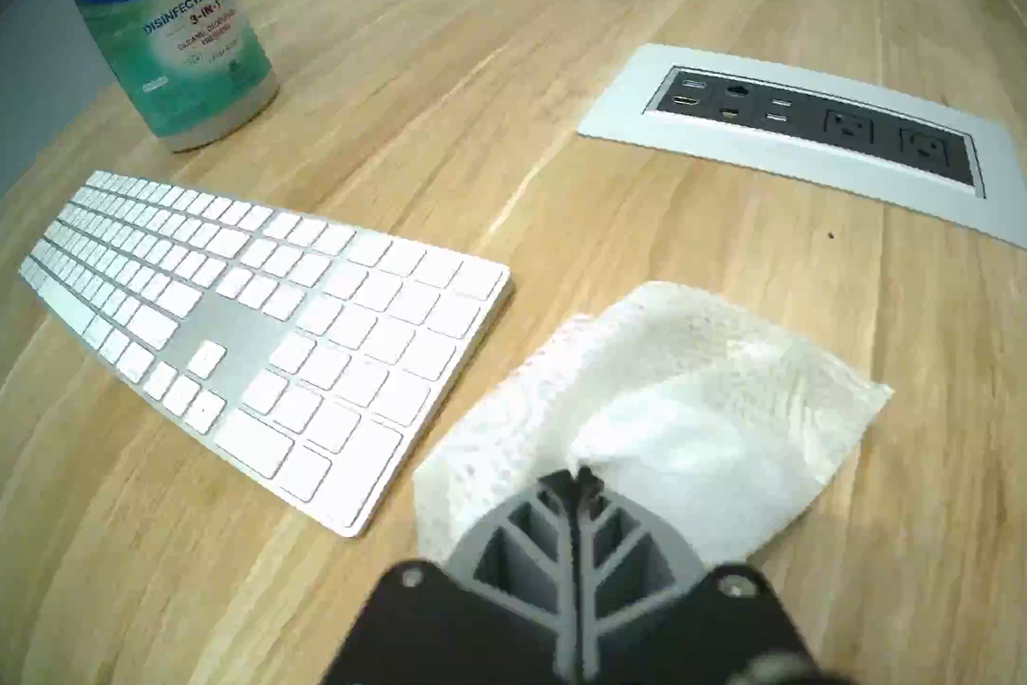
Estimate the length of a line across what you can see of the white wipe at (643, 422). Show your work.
True size ≈ 13.2 cm
Edge pixels: (460, 420), (866, 426)
Size in the image = √((866 - 460)² + (426 - 420)²) = 406 px
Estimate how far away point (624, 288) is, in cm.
18.7
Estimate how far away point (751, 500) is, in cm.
12.3
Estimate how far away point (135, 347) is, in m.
0.192
